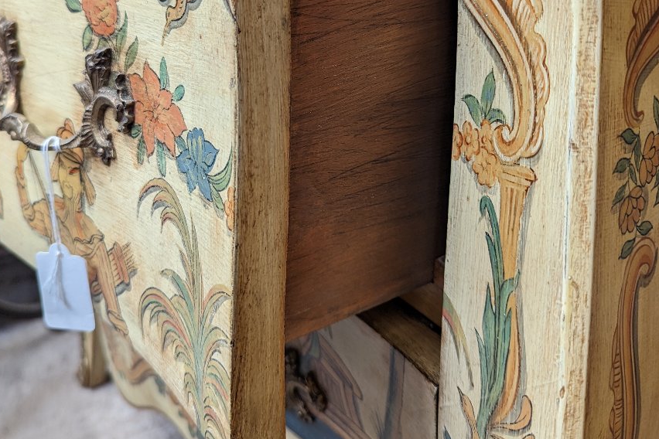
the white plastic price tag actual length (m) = 0.070
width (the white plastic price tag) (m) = 0.018
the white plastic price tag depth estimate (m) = 0.409
